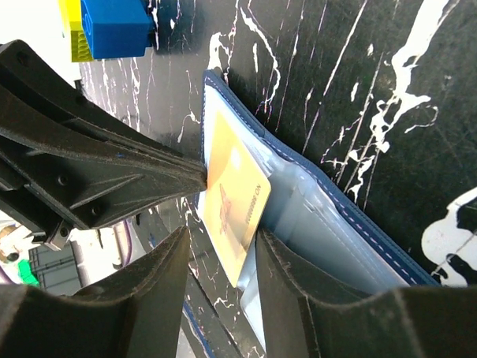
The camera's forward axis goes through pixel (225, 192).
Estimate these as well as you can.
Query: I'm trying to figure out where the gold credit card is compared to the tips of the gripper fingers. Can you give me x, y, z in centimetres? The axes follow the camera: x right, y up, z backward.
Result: (0.8, 2.0, 0.0)
